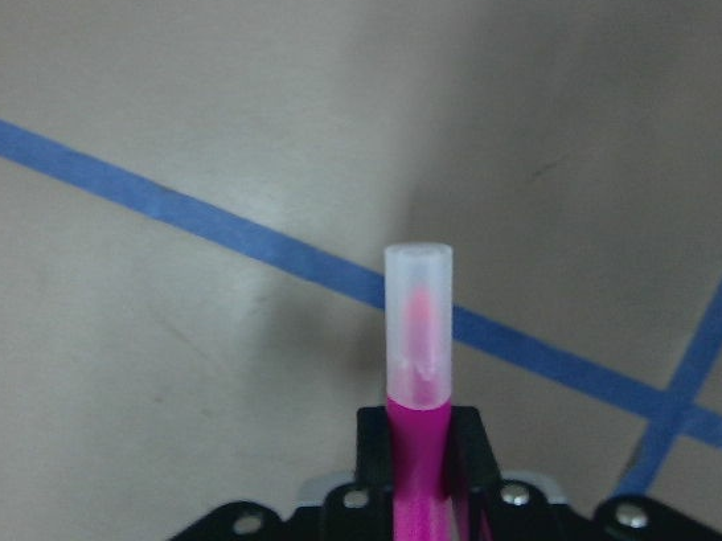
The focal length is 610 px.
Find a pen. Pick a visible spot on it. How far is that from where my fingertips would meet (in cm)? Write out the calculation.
Where the fingertips would meet: pixel (417, 446), depth ~ 16.0 cm
Pen: pixel (417, 279), depth ~ 14.0 cm
Ahead = object depth - fingertip depth = 14.0 - 16.0 = -2.0 cm
Right of the fingertips ~ -0.2 cm
Down from the fingertips ~ -4.5 cm
Straight-line distance = sqrt(ahead**2 + right**2 + down**2) = sqrt((-2.0)**2 + (-0.2)**2 + (-4.5)**2) = 4.9 cm
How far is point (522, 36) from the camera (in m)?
0.17
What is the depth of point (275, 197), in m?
0.18
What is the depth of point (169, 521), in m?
0.19
